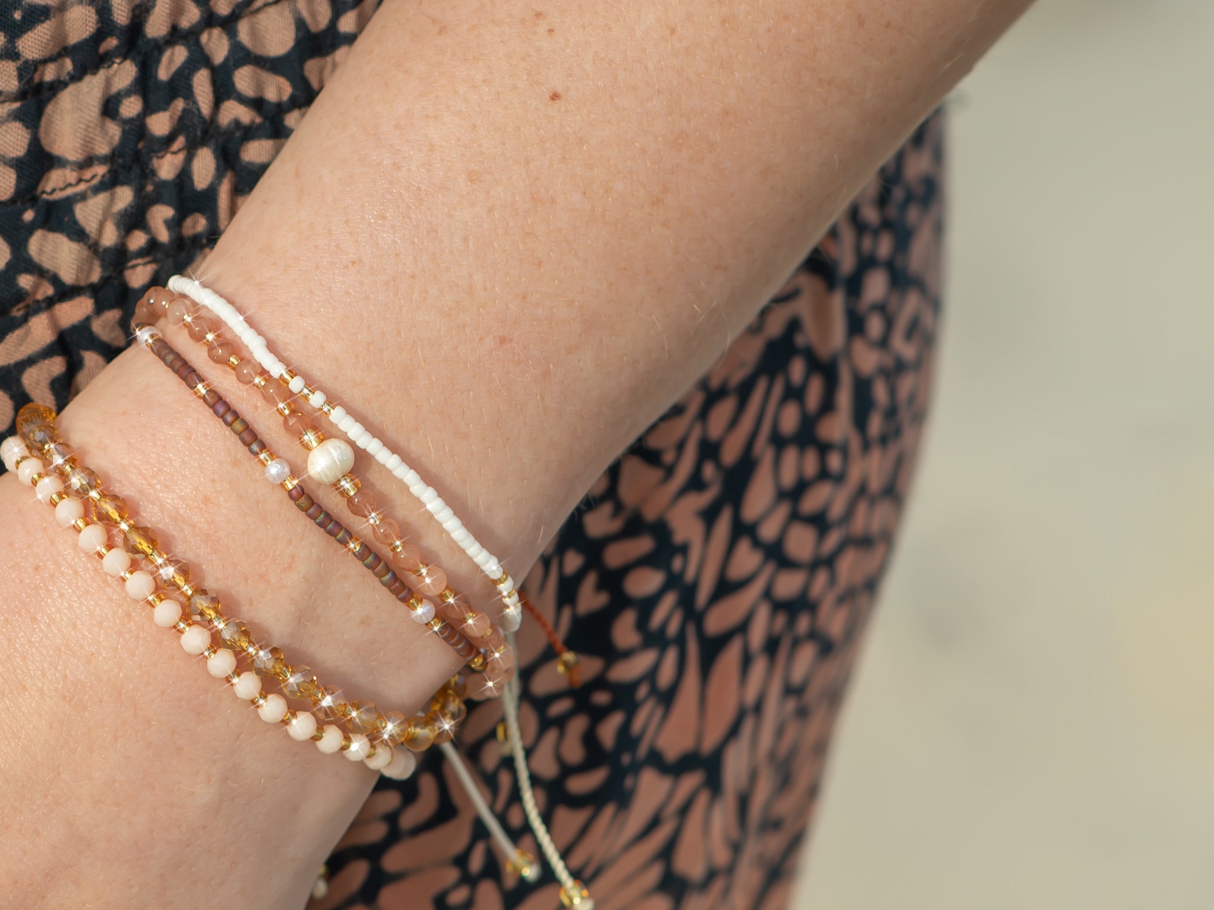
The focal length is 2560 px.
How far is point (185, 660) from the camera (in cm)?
29.7
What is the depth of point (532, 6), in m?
0.300
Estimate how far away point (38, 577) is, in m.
0.301
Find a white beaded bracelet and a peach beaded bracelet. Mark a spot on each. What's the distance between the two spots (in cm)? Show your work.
White beaded bracelet: at (362, 437), depth ≈ 29.7 cm
Peach beaded bracelet: at (213, 622), depth ≈ 29.6 cm
Offset across the image ≈ 2.7 cm
Depth offset = 29.7 - 29.6 = 0.1 cm
Total distance = √(offset across the image² + depth offset²) = √(2.7² + 0.1²) = 2.7 cm
